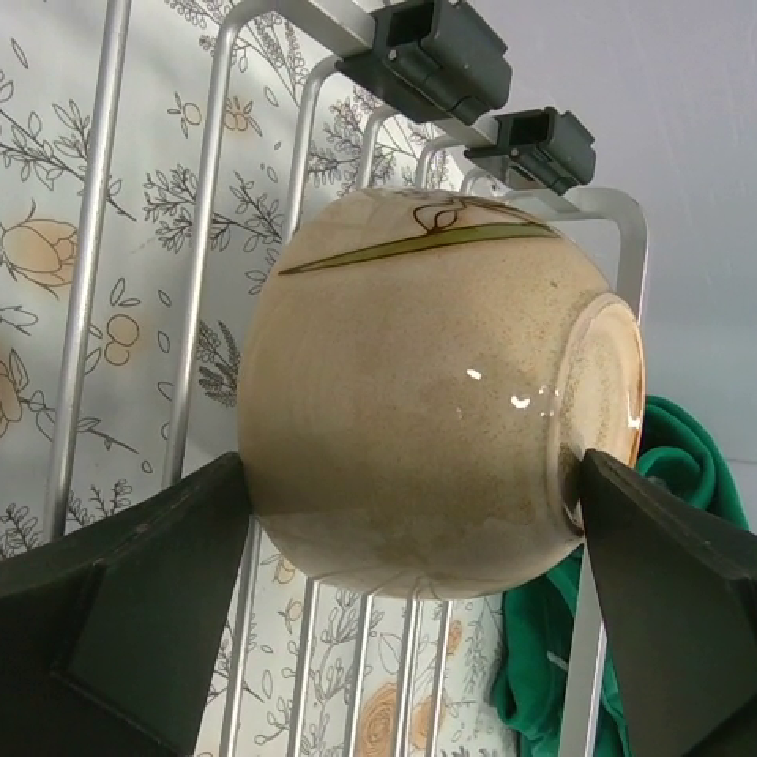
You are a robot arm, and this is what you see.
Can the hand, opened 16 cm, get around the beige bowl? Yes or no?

yes

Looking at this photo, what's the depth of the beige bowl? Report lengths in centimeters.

about 11.6 cm

